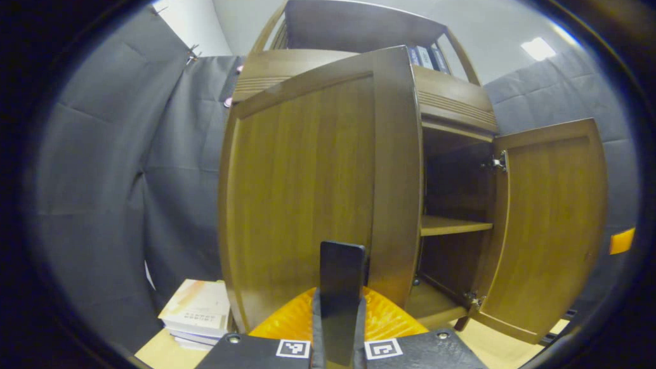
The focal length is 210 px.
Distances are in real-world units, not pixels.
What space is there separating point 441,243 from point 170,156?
47.40 inches

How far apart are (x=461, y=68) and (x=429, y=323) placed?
2.900 ft

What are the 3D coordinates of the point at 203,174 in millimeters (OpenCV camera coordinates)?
(-550, -57, 780)

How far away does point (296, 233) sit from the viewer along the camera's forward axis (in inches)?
7.21

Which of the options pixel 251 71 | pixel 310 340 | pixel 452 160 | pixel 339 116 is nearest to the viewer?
pixel 310 340

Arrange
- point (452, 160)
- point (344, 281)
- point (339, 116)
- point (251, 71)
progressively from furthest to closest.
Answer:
point (452, 160)
point (251, 71)
point (339, 116)
point (344, 281)

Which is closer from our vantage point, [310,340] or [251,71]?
[310,340]

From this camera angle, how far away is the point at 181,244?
718 millimetres

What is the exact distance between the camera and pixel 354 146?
16.0 cm

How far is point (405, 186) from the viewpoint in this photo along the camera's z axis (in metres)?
0.133

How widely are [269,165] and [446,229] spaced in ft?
1.151

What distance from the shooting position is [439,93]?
351mm

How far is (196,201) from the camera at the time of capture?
76.1 cm

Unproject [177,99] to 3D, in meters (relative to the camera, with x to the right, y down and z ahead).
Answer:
(-0.800, -0.519, 0.769)

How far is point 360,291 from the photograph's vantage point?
0.323 feet

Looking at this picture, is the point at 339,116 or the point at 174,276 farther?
the point at 174,276

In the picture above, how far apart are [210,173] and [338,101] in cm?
81.3

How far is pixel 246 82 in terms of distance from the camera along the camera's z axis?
1.023 feet

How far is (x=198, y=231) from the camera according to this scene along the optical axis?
749mm

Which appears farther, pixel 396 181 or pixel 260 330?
pixel 396 181

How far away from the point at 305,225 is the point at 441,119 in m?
0.360

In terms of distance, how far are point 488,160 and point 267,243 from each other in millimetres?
496

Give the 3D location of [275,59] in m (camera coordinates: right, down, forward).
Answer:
(-0.108, -0.285, 0.325)
